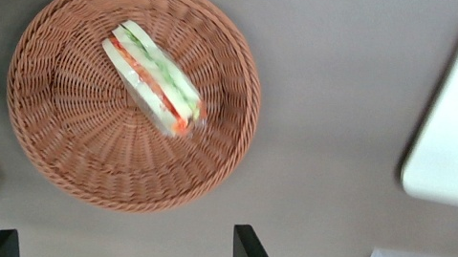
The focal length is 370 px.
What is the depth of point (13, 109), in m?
0.432
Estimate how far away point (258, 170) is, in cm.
53.3
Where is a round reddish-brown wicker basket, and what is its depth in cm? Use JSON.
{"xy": [78, 125], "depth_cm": 48.1}
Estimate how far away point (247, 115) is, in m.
0.444
